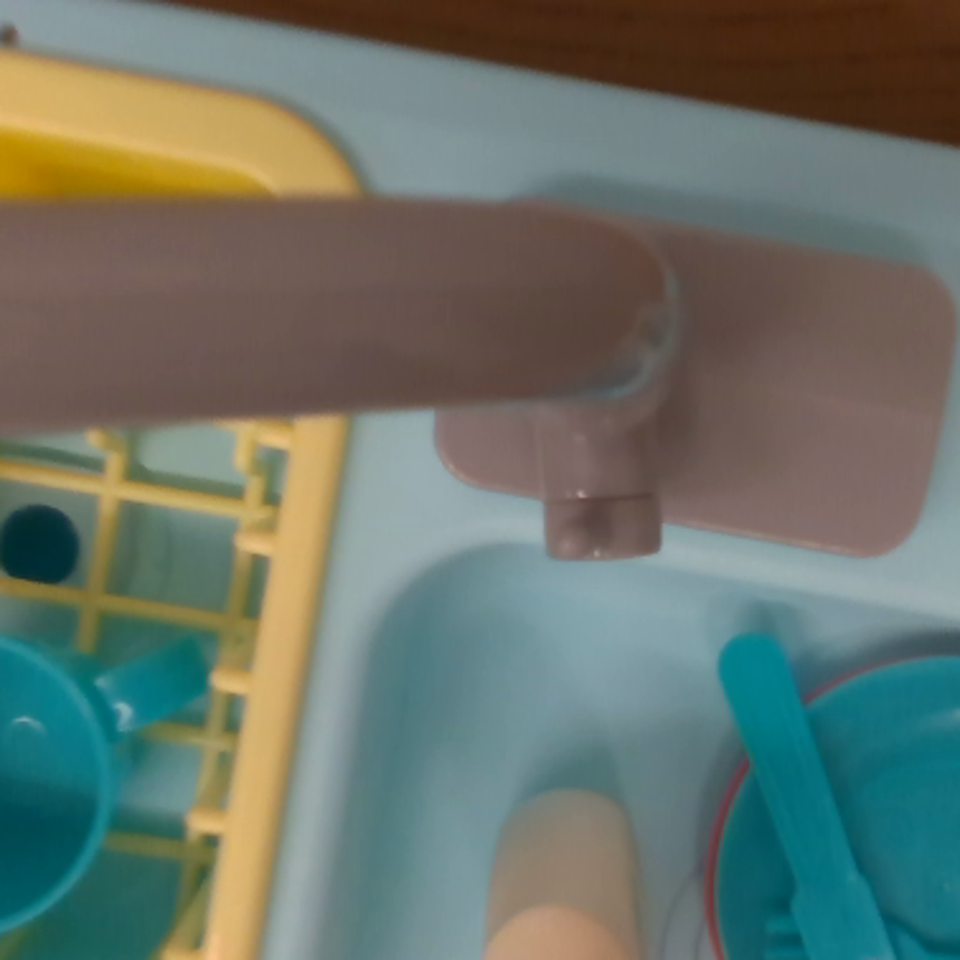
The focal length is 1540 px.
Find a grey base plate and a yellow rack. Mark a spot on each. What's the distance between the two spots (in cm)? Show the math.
Grey base plate: at (811, 402), depth ~ 26.0 cm
Yellow rack: at (265, 732), depth ~ 27.2 cm
Offset across the image ~ 11.0 cm
Depth offset = 27.2 - 26.0 = 1.2 cm
Distance = sqrt(offset across the image**2 + depth offset**2) = sqrt(11.0**2 + 1.2**2) = 11.1 cm
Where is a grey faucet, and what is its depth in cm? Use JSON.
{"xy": [176, 313], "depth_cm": 11.1}
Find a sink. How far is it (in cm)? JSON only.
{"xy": [417, 732], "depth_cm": 33.6}
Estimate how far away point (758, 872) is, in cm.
33.4
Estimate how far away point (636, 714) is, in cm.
34.1
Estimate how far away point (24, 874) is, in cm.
31.7
